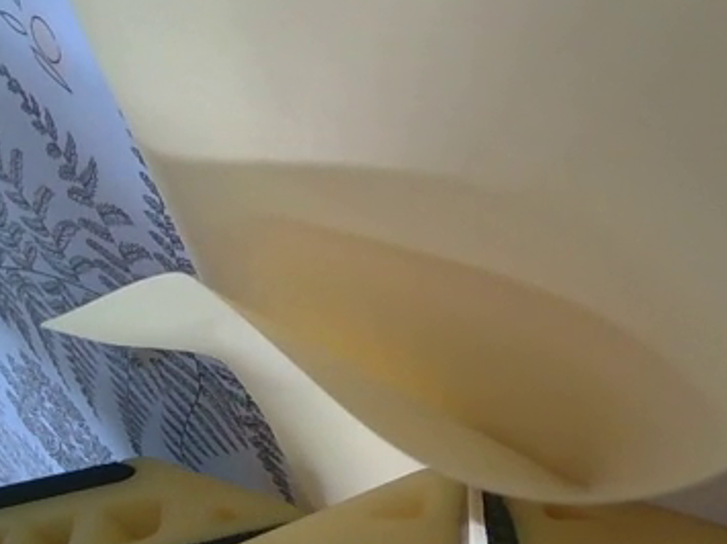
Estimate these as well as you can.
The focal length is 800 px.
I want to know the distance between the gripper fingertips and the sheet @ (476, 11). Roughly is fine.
6 centimetres
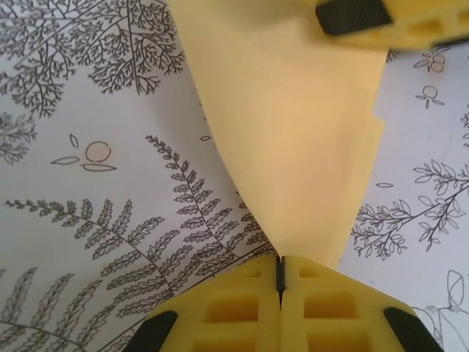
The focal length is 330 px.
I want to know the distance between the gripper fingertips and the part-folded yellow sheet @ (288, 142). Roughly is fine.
4 centimetres
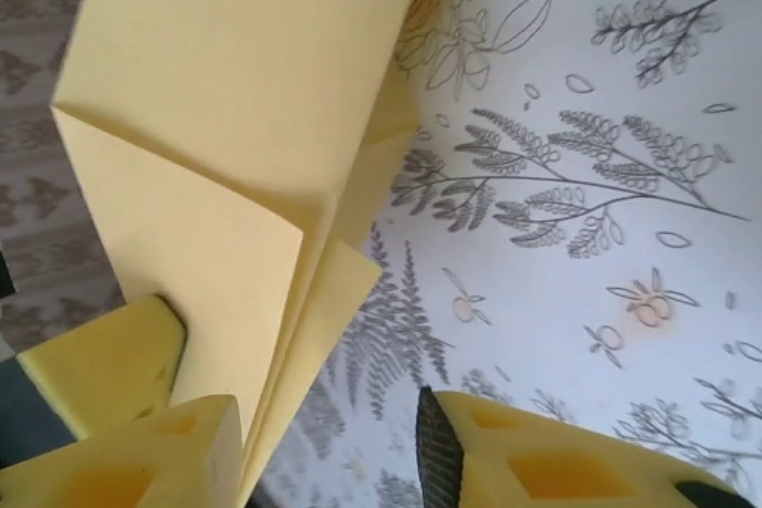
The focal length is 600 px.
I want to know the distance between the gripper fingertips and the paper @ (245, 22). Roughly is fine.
9 centimetres
